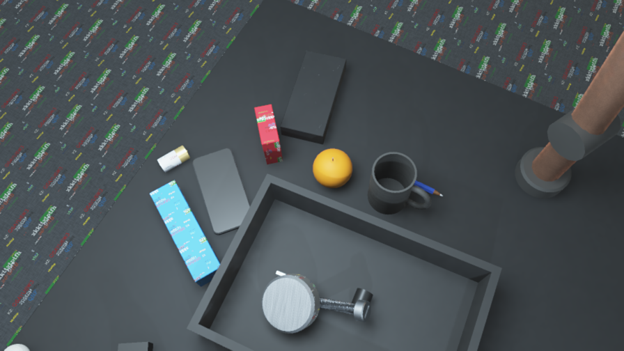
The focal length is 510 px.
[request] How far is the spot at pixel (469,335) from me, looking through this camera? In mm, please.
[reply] Maybe 726 mm.
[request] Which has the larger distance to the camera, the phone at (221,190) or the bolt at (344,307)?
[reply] The phone, I'd say.
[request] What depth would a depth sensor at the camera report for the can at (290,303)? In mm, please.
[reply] Maybe 754 mm.
